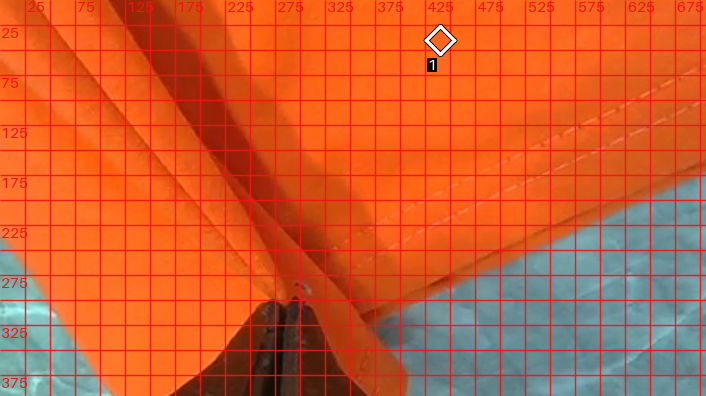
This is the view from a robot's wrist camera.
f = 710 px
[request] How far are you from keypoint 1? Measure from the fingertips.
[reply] Around 6.4 cm to keypoint 1.
